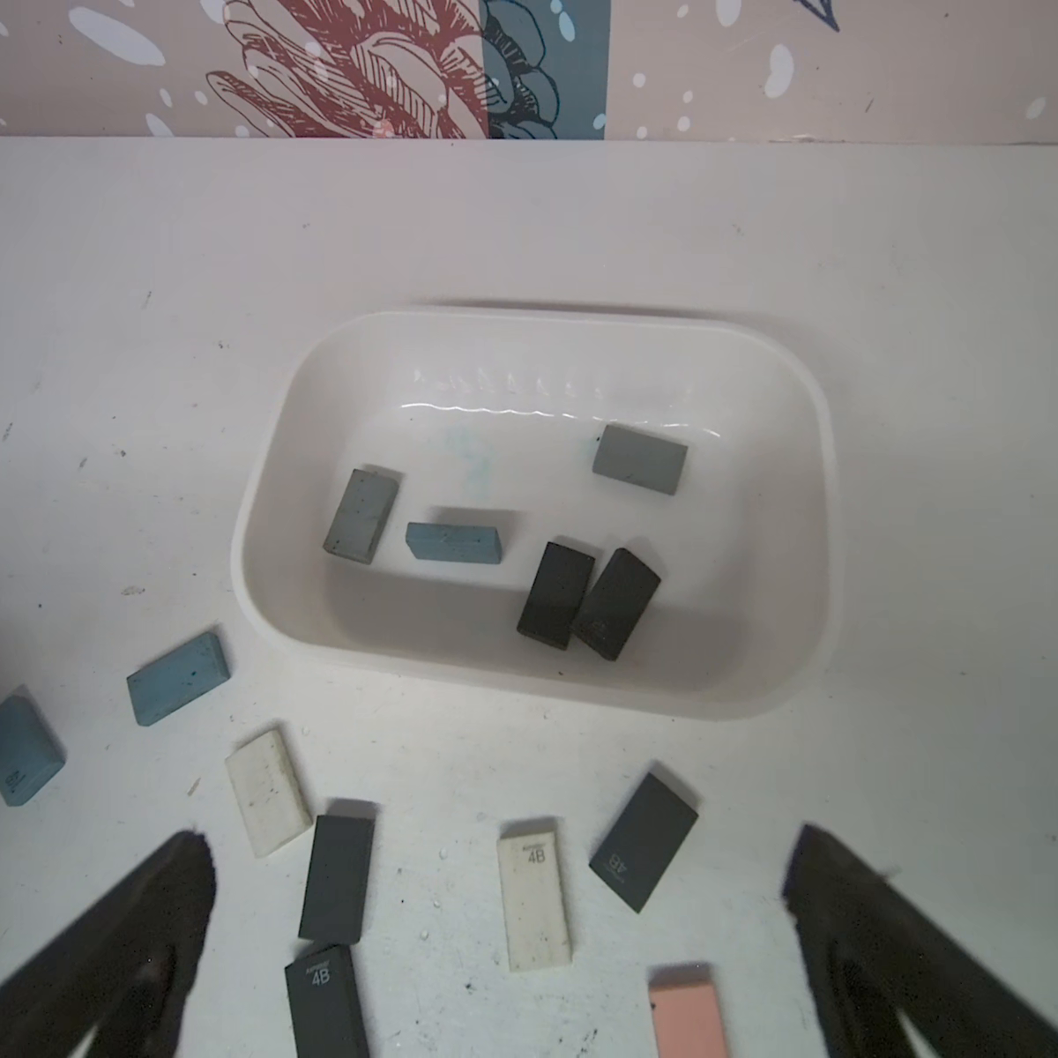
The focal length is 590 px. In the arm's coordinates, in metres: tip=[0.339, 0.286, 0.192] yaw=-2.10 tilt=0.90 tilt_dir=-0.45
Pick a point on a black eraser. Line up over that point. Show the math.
Black eraser: pixel (637, 850)
Where the gripper would land: (539, 835)
Offset right in the image ≈ 0.041 m
Offset up in the image ≈ -0.005 m
Image right, in the arm's axes = (cos(yaw), sin(yaw)) = (cos(-2.10), sin(-2.10)) = (-0.505, -0.863)
Image up, in the arm's axes = (-sin(yaw), cos(yaw)) = (0.863, -0.505)
Move = offset right × image right + offset up × image up = 0.041 × (-0.505, -0.863) + (-0.005) × (0.863, -0.505) = (-0.025, -0.033) m
Goal = tip + move = (0.339, 0.286) + (-0.025, -0.033) = (0.314, 0.253) m
Length of the move = √((-0.025)² + (-0.033)²) = 0.041 m
Lined up before the move (within 0.02 m)? 0.041 ≥ 0.02, so no
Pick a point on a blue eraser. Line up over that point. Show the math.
Blue eraser: pixel (190, 670)
Where the gripper would land: (539, 835)
Offset right in the image ≈ -0.171 m
Offset up in the image ≈ 0.066 m
Image right, in the arm's axes = (cos(yaw), sin(yaw)) = (cos(-2.10), sin(-2.10)) = (-0.505, -0.863)
Image up, in the arm's axes = (-sin(yaw), cos(yaw)) = (0.863, -0.505)
Move = offset right × image right + offset up × image up = -0.171 × (-0.505, -0.863) + 0.066 × (0.863, -0.505) = (0.143, 0.114) m
Goal = tip + move = (0.339, 0.286) + (0.143, 0.114) = (0.482, 0.400) m
Length of the move = √(0.143² + 0.114²) = 0.183 m
Lined up before the move (within 0.02 m)? 0.183 ≥ 0.02, so no
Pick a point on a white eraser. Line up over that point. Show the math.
White eraser: pixel (261, 769)
Where the gripper would land: (539, 835)
Offset right in the image ≈ -0.127 m
Offset up in the image ≈ 0.023 m
Image right, in the arm's axes = (cos(yaw), sin(yaw)) = (cos(-2.10), sin(-2.10)) = (-0.505, -0.863)
Image up, in the arm's axes = (-sin(yaw), cos(yaw)) = (0.863, -0.505)
Move = offset right × image right + offset up × image up = -0.127 × (-0.505, -0.863) + 0.023 × (0.863, -0.505) = (0.084, 0.098) m
Goal = tip + move = (0.339, 0.286) + (0.084, 0.098) = (0.423, 0.384) m
Length of the move = √(0.084² + 0.098²) = 0.129 m
Lined up before the move (within 0.02 m)? 0.129 ≥ 0.02, so no
